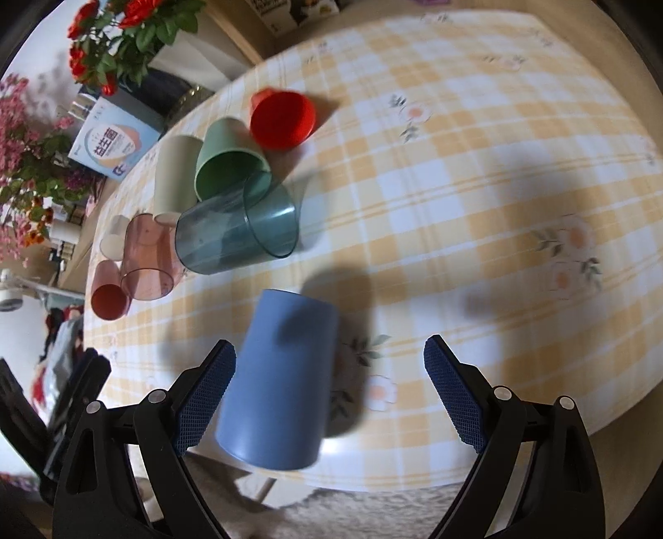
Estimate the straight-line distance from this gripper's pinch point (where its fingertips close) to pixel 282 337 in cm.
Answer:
2.9

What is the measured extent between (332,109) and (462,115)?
13.9 cm

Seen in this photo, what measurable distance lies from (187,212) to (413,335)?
0.207m

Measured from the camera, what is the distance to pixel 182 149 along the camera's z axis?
251 mm

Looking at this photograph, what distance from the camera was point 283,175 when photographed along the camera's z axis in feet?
0.797

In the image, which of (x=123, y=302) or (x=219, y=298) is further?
(x=123, y=302)

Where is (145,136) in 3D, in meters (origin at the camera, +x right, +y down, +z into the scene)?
(-0.502, -0.383, 0.497)

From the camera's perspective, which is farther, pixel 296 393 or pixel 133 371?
pixel 133 371

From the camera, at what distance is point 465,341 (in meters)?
0.149

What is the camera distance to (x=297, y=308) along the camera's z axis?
14.8 centimetres

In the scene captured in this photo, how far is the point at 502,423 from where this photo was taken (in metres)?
0.053

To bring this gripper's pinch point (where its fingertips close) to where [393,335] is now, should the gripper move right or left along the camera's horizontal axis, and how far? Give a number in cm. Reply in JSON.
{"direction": "right", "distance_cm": 4.4}

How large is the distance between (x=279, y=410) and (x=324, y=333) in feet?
0.176

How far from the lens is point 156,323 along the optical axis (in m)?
0.284

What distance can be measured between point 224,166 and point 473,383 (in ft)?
0.833

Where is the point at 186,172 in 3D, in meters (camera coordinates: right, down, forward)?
(-0.168, -0.123, 0.256)

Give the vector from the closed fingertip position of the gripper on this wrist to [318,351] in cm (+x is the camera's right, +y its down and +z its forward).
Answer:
(-0.7, 0.8, 1.7)

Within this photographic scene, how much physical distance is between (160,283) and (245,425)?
22.4cm

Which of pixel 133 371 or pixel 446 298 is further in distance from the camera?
pixel 133 371

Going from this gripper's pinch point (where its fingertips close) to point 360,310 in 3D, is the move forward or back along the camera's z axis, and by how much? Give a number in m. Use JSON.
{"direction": "forward", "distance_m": 0.054}

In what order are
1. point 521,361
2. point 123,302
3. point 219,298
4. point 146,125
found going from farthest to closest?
point 146,125 → point 123,302 → point 219,298 → point 521,361

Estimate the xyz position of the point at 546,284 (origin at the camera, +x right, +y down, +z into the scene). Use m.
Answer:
(0.154, 0.007, 0.131)

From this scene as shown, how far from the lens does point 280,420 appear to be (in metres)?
0.124

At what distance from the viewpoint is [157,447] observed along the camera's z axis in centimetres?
4.5

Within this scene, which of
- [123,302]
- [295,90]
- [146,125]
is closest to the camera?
[295,90]

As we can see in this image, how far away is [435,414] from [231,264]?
191 mm

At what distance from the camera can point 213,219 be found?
0.565 feet
